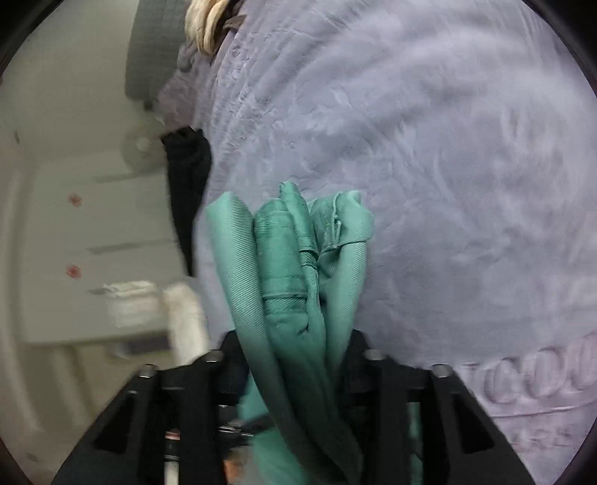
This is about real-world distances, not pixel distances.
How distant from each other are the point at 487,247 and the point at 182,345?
0.920 m

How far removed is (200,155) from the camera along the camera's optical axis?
20.13 inches

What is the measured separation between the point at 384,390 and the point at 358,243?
0.056 m

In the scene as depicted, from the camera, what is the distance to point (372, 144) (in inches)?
5.23

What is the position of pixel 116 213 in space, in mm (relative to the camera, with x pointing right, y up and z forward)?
(-1636, 389, 1650)

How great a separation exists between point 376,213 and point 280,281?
9.1 cm

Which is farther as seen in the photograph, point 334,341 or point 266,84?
point 266,84

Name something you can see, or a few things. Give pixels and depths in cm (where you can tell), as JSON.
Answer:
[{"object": "cream blanket", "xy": [209, 26]}, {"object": "green garment", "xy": [295, 261]}, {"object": "dark cloth", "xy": [187, 187], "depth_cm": 51.7}]

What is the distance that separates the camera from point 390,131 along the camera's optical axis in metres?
0.117

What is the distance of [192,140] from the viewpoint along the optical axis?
507mm

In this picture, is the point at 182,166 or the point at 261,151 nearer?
the point at 261,151

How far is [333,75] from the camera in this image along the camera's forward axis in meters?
0.142

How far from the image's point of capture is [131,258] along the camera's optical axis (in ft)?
5.435

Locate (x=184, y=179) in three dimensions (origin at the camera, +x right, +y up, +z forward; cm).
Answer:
(-26.7, 19.0, 50.3)

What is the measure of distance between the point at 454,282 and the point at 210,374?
0.402ft

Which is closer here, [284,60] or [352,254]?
[352,254]

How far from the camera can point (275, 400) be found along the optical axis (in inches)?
2.96

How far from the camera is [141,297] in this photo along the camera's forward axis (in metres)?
1.624
